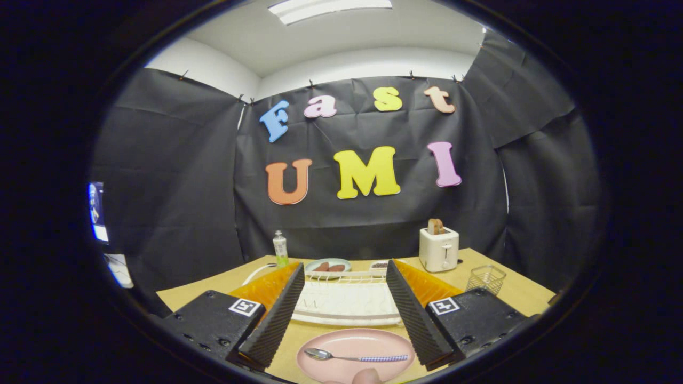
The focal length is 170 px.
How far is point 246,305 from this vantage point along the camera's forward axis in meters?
0.056

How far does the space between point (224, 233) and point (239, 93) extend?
1428 mm

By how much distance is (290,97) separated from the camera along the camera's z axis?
3.490 ft

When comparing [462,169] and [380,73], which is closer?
[462,169]

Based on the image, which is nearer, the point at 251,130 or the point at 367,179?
the point at 367,179

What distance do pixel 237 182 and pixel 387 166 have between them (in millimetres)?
962

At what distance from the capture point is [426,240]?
59.0 centimetres

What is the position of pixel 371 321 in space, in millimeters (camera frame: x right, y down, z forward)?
(54, 306, 267)

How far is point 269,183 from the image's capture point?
100.0cm

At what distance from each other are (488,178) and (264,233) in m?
1.436

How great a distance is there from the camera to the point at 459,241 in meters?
0.799

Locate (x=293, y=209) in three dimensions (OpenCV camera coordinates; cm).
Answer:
(-30.5, 8.5, 96.2)

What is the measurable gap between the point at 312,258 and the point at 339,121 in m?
0.961

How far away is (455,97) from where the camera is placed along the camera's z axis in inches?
33.22

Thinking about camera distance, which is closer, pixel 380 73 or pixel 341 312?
pixel 341 312

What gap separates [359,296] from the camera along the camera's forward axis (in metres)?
0.407

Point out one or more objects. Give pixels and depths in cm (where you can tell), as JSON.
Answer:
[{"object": "white toaster", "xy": [438, 248], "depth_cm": 51.9}, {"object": "small bottle", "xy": [280, 248], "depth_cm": 66.8}, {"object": "white dish rack", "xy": [347, 301], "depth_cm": 38.2}, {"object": "metal spoon", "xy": [352, 357]}, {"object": "small wire basket", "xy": [485, 278]}]

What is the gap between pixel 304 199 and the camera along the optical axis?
0.960 m
